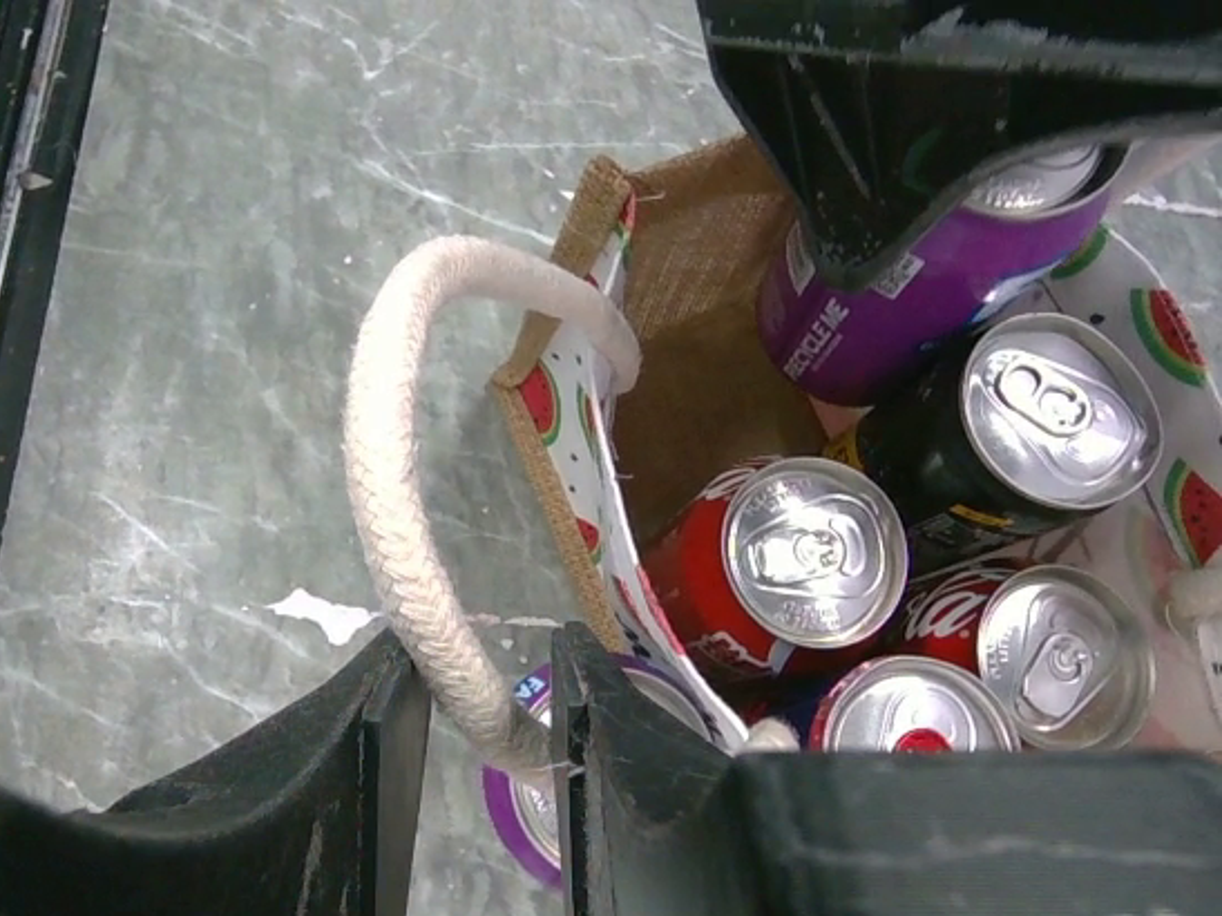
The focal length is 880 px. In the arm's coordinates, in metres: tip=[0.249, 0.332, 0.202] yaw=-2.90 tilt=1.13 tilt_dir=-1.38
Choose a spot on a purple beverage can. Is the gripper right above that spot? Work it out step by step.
Purple beverage can: pixel (847, 345)
Spot straight below the gripper: (461, 696)
Error right in the image ≈ 0.101 m
Error up in the image ≈ 0.089 m
Image right, in the arm's axes = (cos(yaw), sin(yaw)) = (cos(-2.90), sin(-2.90)) = (-0.971, -0.239)
Image up, in the arm's axes = (-sin(yaw), cos(yaw)) = (0.239, -0.971)
Move = error right × image right + error up × image up = 0.101 × (-0.971, -0.239) + 0.089 × (0.239, -0.971) = (-0.077, -0.111) m
Goal = tip + move = (0.249, 0.332) + (-0.077, -0.111) = (0.172, 0.221) m
Length of the move = √((-0.077)² + (-0.111)²) = 0.135 m
Lined up (within 0.02 m)? 0.135 ≥ 0.02, so no
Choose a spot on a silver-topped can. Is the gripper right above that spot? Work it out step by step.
Silver-topped can: pixel (1030, 430)
Spot straight below the gripper: (461, 696)
Error right in the image ≈ 0.138 m
Error up in the image ≈ 0.059 m
Image right, in the arm's axes = (cos(yaw), sin(yaw)) = (cos(-2.90), sin(-2.90)) = (-0.971, -0.239)
Image up, in the arm's axes = (-sin(yaw), cos(yaw)) = (0.239, -0.971)
Move = error right × image right + error up × image up = 0.138 × (-0.971, -0.239) + 0.059 × (0.239, -0.971) = (-0.120, -0.090) m
Goal = tip + move = (0.249, 0.332) + (-0.120, -0.090) = (0.129, 0.242) m
Length of the move = √((-0.120)² + (-0.090)²) = 0.150 m
Lined up (within 0.02 m)? 0.150 ≥ 0.02, so no
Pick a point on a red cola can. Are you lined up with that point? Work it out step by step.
Red cola can: pixel (778, 575)
Spot straight below the gripper: (461, 696)
Error right in the image ≈ 0.080 m
Error up in the image ≈ 0.025 m
Image right, in the arm's axes = (cos(yaw), sin(yaw)) = (cos(-2.90), sin(-2.90)) = (-0.971, -0.239)
Image up, in the arm's axes = (-sin(yaw), cos(yaw)) = (0.239, -0.971)
Move = error right × image right + error up × image up = 0.080 × (-0.971, -0.239) + 0.025 × (0.239, -0.971) = (-0.072, -0.043) m
Goal = tip + move = (0.249, 0.332) + (-0.072, -0.043) = (0.177, 0.289) m
Length of the move = √((-0.072)² + (-0.043)²) = 0.084 m
Lined up (within 0.02 m)? 0.084 ≥ 0.02, so no
